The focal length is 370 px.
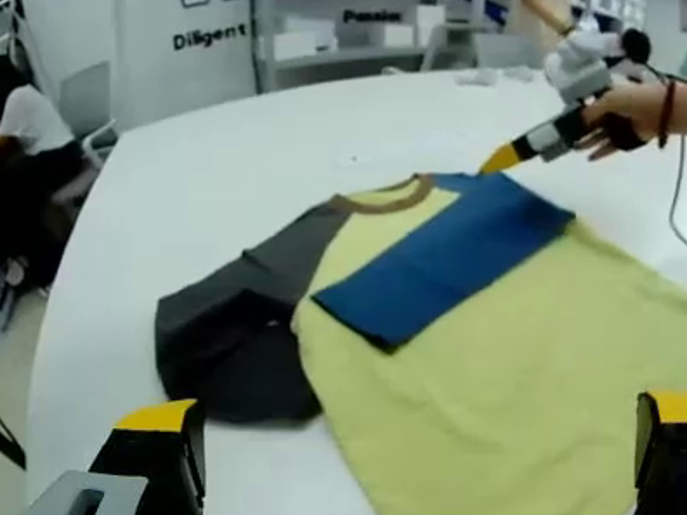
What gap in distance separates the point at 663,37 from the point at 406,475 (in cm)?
559.7

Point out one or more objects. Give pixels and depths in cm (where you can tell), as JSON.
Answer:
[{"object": "white table", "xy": [202, 182], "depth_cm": 55.1}, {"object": "brown collar", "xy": [384, 195], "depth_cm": 45.8}, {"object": "person", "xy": [19, 139]}, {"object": "yellow T-shirt", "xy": [531, 373], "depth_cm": 23.9}]

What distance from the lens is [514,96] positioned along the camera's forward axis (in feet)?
2.916

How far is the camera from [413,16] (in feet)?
7.082

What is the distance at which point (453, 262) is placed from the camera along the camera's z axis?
346mm

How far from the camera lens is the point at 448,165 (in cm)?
52.5

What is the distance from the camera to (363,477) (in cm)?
20.0

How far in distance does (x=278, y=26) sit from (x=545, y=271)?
228.5cm

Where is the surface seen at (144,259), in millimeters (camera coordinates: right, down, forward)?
(-244, 6, 402)

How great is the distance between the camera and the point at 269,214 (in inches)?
17.92

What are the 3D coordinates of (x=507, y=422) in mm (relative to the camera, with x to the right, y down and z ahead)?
(105, 114, 213)

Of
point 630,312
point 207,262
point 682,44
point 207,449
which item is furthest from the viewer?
point 682,44

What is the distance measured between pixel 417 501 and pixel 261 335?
0.565ft

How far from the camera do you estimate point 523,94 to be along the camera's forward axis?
2.999ft

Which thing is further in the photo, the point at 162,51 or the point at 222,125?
the point at 162,51

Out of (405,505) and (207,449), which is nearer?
(405,505)

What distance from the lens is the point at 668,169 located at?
50.0cm

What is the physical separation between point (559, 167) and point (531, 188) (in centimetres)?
11.1
